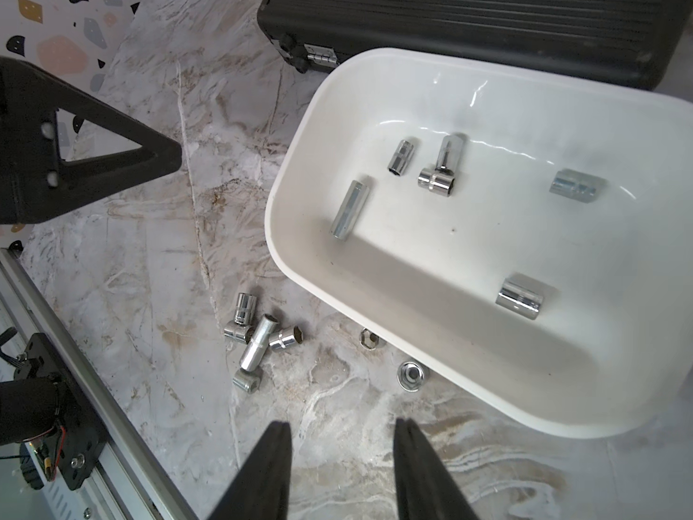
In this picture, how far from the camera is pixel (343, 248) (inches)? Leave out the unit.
10.9
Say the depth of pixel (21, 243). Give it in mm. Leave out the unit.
549
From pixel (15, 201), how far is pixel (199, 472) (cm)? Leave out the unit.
26.6
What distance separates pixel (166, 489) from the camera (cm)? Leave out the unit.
31.6
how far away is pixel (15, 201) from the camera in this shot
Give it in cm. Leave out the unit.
14.3
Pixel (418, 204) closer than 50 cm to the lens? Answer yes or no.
yes
